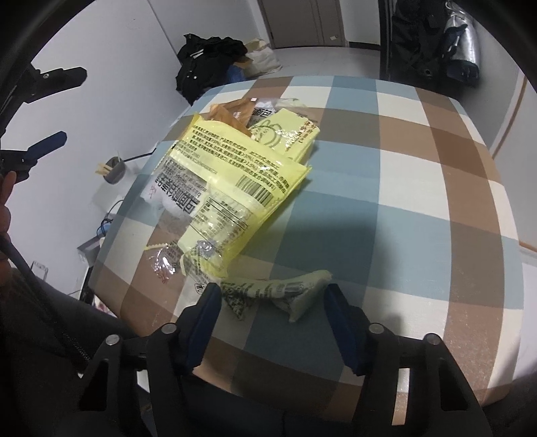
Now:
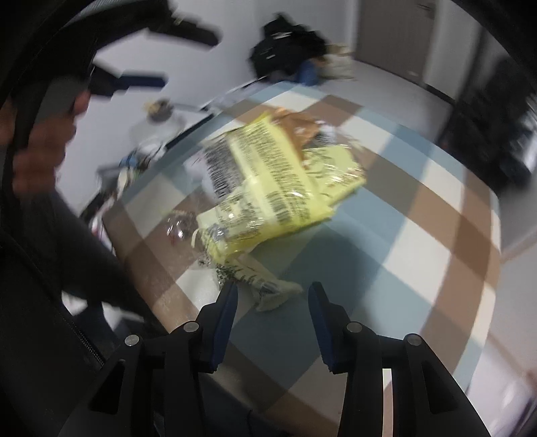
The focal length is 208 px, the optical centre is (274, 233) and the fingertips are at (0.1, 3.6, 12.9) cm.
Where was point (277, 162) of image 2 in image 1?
[229, 150]
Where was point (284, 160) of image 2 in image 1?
[235, 145]
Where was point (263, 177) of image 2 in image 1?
[224, 171]
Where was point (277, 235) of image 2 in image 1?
[266, 219]
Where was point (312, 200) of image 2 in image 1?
[282, 167]
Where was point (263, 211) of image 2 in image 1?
[240, 202]
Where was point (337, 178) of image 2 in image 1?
[291, 139]
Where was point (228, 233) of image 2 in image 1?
[216, 242]
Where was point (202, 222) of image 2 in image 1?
[184, 245]
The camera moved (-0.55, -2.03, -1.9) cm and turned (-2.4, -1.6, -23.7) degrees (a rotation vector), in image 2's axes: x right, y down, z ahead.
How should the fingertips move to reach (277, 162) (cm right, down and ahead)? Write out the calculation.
In image 1: (229, 150)
Lens distortion: too large to triangulate
Estimated depth ≈ 16.2 cm
Right of the camera ≈ 0.2 cm
Down from the camera ≈ -5.7 cm
Offset = (right, down, depth) - fingertips = (0.2, -5.7, 16.2) - (0.1, 3.6, 12.9) = (0.1, -9.3, 3.3) cm
Between the fingers? no
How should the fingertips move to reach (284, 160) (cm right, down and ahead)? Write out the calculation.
In image 1: (235, 145)
Lens distortion: too large to triangulate
Estimated depth ≈ 16.2 cm
Right of the camera ≈ 0.9 cm
Down from the camera ≈ -6.0 cm
Offset = (right, down, depth) - fingertips = (0.9, -6.0, 16.2) - (0.1, 3.6, 12.9) = (0.8, -9.6, 3.3) cm
Between the fingers? no
